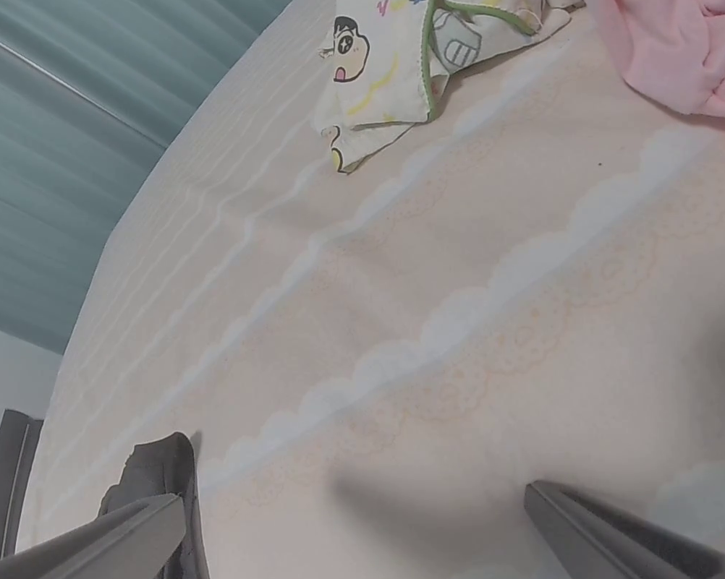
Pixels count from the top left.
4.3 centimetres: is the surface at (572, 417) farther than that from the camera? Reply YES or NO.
YES

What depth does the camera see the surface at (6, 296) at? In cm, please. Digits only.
164.6

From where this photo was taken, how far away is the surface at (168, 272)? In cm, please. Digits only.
36.2

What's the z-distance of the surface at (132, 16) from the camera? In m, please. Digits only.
1.033

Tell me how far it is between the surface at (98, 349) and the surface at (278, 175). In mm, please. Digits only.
436

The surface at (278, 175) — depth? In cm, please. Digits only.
26.8

